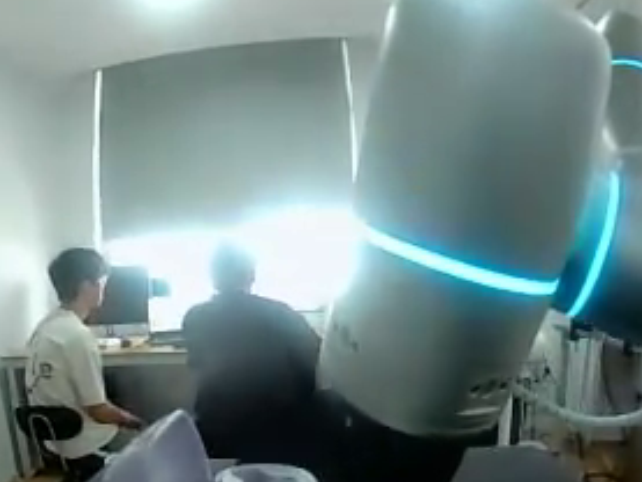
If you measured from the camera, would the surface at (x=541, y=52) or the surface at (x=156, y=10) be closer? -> surface at (x=541, y=52)
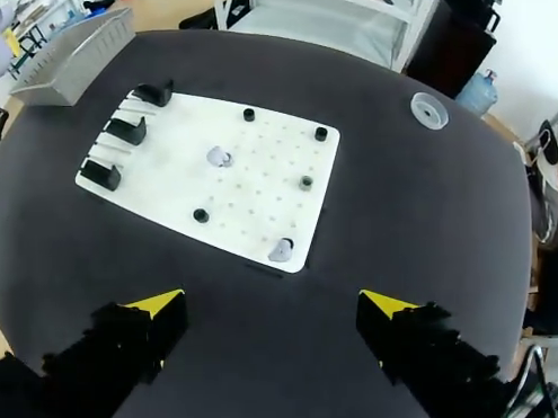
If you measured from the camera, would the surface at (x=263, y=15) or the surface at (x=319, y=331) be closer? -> surface at (x=319, y=331)
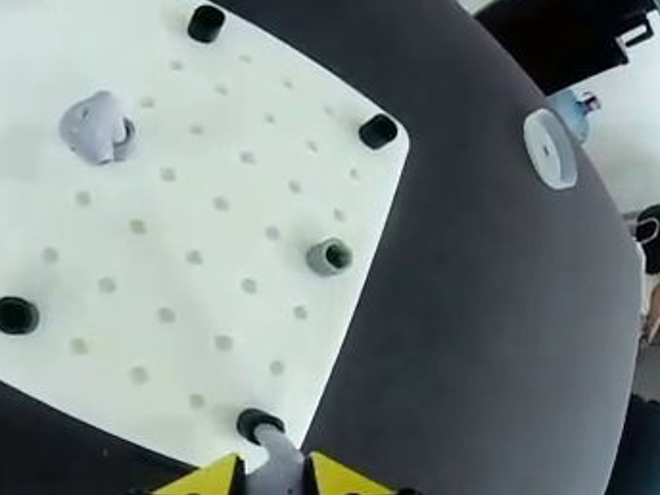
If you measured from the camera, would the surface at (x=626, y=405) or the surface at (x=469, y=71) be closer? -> surface at (x=469, y=71)
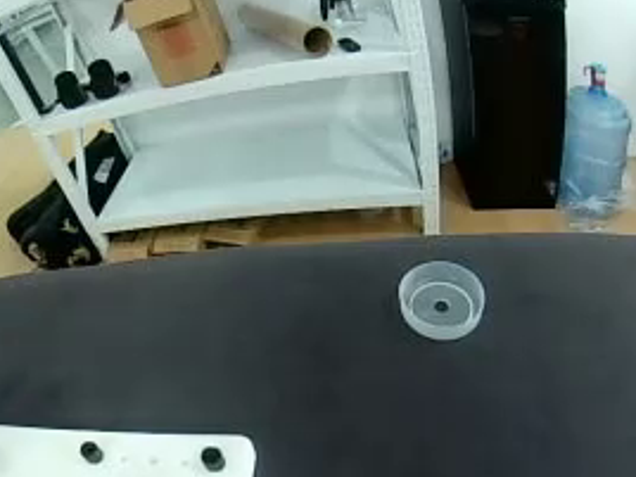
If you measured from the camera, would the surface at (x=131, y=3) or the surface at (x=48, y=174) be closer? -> surface at (x=131, y=3)
